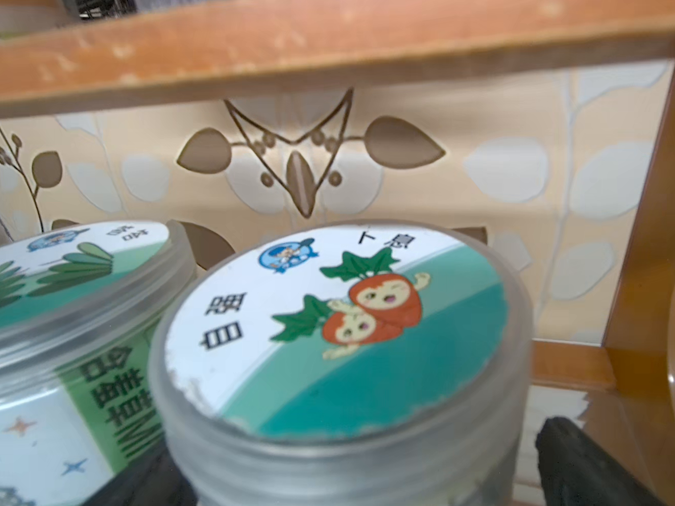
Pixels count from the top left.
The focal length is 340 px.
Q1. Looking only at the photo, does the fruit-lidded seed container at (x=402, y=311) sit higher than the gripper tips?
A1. yes

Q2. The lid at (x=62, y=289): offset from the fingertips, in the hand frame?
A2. left 8.4 centimeters; up 3.6 centimeters; forward 1.6 centimeters

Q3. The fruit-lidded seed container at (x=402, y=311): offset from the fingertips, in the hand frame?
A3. right 0.8 centimeters; up 4.3 centimeters; back 0.1 centimeters

